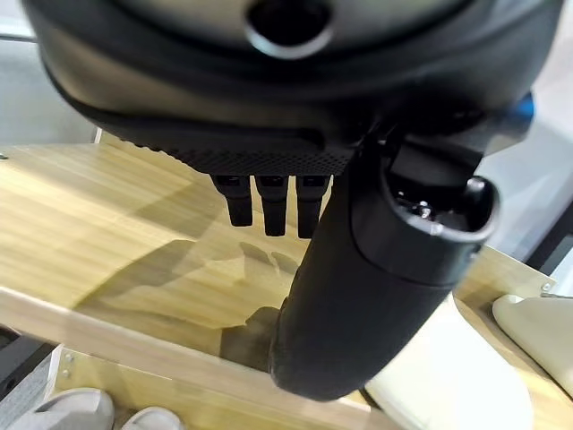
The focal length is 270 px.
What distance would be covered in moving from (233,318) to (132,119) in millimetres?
104

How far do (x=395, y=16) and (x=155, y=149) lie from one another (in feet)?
0.182

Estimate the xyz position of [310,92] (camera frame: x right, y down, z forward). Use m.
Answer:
(0.002, -0.024, 0.049)

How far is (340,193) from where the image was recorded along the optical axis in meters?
0.070

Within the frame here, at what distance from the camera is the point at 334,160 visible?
7.0 centimetres

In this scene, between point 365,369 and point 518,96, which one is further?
point 365,369

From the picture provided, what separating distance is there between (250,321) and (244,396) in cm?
3.3

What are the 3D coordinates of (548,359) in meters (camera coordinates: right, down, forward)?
(0.237, 0.127, 0.254)

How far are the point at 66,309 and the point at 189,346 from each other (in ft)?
0.160

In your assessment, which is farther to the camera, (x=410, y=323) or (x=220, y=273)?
(x=220, y=273)

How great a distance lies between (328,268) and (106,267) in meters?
0.115

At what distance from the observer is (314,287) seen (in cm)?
8.0

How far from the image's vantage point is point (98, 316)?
0.107 m

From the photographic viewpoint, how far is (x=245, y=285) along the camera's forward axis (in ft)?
0.532

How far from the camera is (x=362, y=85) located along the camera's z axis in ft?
0.158

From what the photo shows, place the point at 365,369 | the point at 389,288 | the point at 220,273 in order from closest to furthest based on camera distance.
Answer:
1. the point at 389,288
2. the point at 365,369
3. the point at 220,273

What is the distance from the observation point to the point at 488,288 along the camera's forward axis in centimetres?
36.5

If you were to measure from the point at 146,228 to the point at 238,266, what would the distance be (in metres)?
0.063

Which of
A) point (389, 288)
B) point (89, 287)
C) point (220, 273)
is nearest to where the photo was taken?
point (389, 288)

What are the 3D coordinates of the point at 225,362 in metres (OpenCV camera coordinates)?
(-0.031, 0.057, 0.113)

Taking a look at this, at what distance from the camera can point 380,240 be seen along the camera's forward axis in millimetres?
61

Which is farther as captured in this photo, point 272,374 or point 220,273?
point 220,273

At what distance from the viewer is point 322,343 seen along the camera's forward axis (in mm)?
85
